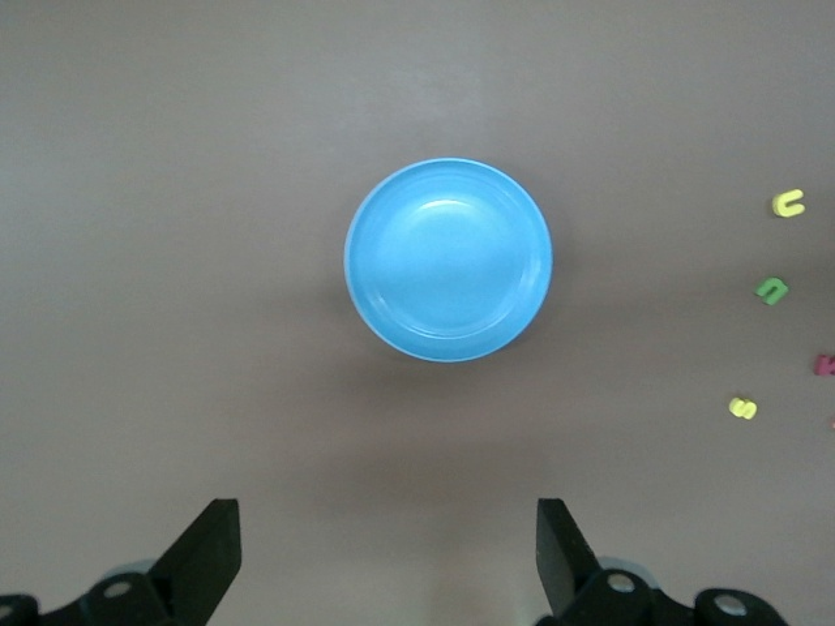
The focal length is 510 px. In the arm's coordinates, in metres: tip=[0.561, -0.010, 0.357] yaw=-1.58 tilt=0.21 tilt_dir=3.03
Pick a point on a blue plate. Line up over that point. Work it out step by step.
Blue plate: at (448, 247)
Spot straight below the gripper: (417, 276)
Offset right in the picture ≈ 0.031 m
Offset up in the picture ≈ 0.029 m
Picture right, in the arm's axes = (cos(yaw), sin(yaw)) = (cos(-1.58), sin(-1.58)) = (-0.009, -1.000)
Picture up, in the arm's axes = (-sin(yaw), cos(yaw)) = (1.000, -0.009)
Move = offset right · picture right + offset up · picture up = 0.031 · (-0.009, -1.000) + 0.029 · (1.000, -0.009) = (0.029, -0.031) m
Target = tip + move = (0.561, -0.010) + (0.029, -0.031) = (0.590, -0.041) m
Length of the move = √(0.029² + (-0.031)²) = 0.042 m
Lined up to begin with (within 0.02 m)? 0.042 ≥ 0.02, so no
